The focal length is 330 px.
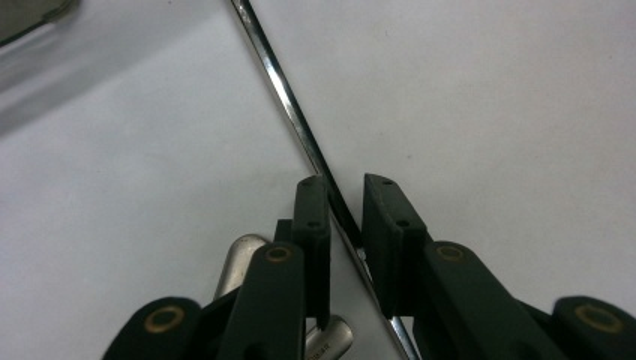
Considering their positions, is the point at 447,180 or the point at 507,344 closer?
the point at 507,344

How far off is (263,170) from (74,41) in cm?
7.7

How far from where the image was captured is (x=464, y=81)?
11.7 cm

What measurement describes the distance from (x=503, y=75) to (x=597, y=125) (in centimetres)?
4.0

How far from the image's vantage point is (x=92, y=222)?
0.11 meters

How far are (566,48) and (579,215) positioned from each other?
0.06 m

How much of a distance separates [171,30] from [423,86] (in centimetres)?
9.0

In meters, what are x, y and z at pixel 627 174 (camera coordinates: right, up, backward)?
(0.114, 0.002, -0.119)

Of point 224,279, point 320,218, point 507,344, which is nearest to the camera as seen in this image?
point 507,344

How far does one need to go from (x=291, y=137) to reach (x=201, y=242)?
0.05m

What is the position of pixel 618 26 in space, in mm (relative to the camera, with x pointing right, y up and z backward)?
(112, 57, -121)

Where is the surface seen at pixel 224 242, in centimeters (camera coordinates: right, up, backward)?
(-3.2, -2.1, -11.0)

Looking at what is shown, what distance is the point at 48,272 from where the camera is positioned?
10.6 cm

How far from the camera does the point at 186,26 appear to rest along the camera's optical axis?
11.1 centimetres

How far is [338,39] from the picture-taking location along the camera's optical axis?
0.11 m

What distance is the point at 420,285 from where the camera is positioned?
0.07 metres

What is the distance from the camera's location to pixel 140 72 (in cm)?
11.0

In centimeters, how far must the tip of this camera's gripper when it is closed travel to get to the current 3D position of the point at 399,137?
3.0

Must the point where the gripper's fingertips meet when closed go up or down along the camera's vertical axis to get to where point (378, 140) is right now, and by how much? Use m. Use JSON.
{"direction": "up", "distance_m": 0.021}

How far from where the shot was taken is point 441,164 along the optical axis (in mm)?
115

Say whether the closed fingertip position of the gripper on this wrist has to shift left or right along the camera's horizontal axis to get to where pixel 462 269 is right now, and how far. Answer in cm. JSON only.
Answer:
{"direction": "right", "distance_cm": 1.8}

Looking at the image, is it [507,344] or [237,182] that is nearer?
[507,344]

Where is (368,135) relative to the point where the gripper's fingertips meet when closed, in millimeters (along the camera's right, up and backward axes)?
(8, 23, 0)

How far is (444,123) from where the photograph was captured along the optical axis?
4.56 inches

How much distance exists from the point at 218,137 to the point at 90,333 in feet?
0.25

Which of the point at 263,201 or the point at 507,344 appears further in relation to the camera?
the point at 263,201

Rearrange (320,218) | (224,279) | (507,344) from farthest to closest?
(224,279) > (320,218) > (507,344)
